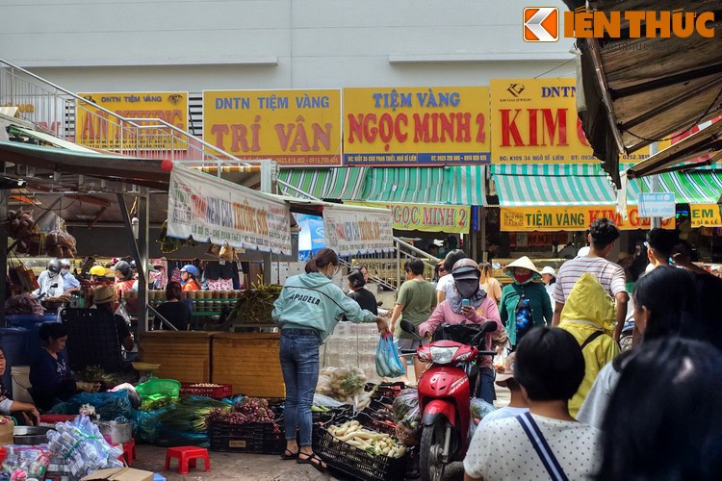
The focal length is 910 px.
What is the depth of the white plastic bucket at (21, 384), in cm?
889.1
